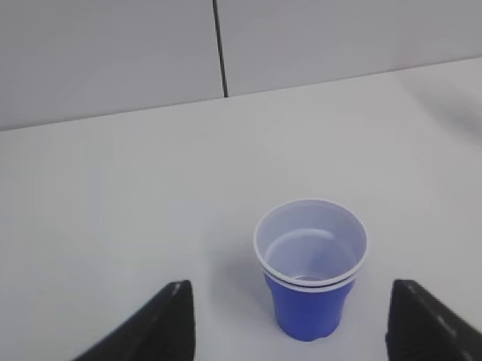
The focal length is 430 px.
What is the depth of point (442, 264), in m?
0.357
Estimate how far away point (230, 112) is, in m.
0.533
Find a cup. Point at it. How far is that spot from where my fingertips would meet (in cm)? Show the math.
Where the fingertips would meet: pixel (290, 311), depth ≈ 12.0 cm
Cup: pixel (309, 266), depth ≈ 30.5 cm
Forward = object depth - fingertip depth = 30.5 - 12.0 = 18.5 cm
Right of the fingertips ≈ 1.6 cm
Down from the fingertips ≈ 1.7 cm
Distance = sqrt(forward^2 + right^2 + down^2) = sqrt(18.5^2 + 1.6^2 + 1.7^2) = 18.6 cm
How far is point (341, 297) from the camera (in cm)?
26.9
